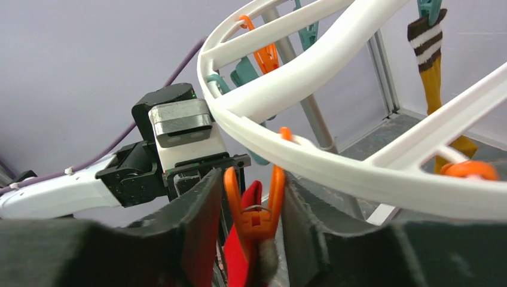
Prompt: Find the left/right offset of the orange clip near (x=257, y=221) relative to the tips of the gripper.
Response: right by 5 millimeters

Prompt: Work out how far the orange clip near (x=257, y=221) is from the camera's viewpoint.
Response: 136 millimeters

